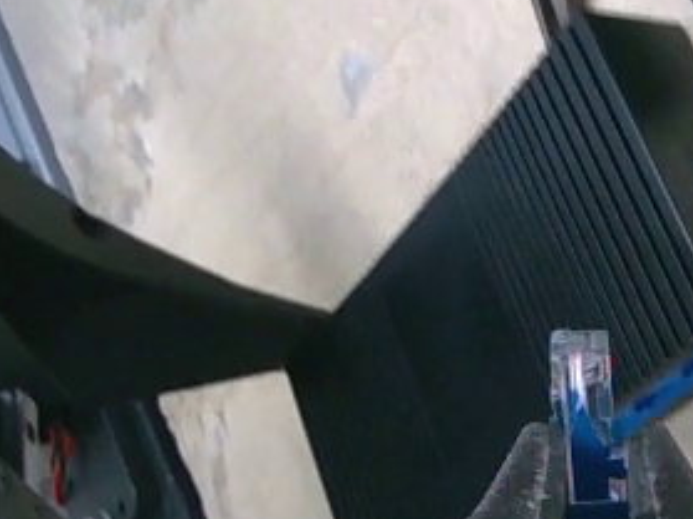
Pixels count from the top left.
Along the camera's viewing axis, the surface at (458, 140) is 10.8 inches out.
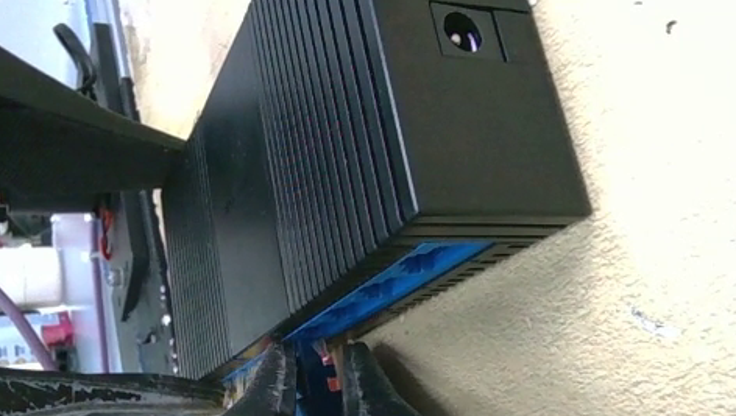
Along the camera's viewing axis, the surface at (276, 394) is 4.1 inches out.
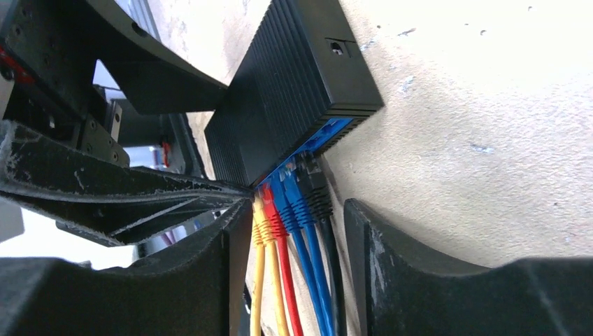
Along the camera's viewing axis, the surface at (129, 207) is 6.2 inches out.
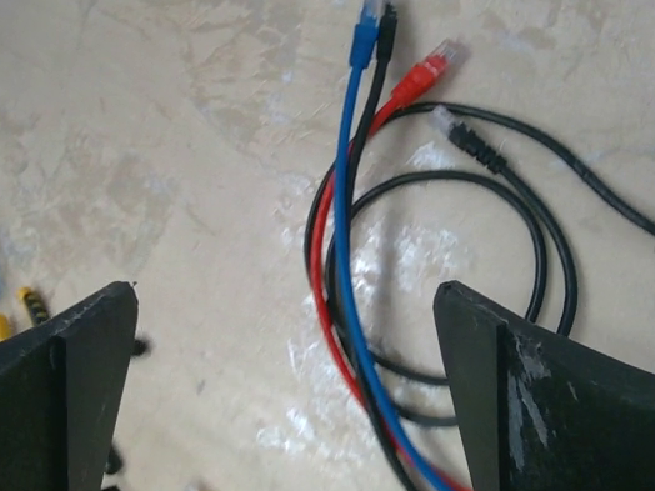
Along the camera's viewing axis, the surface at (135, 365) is 15.2 inches out.
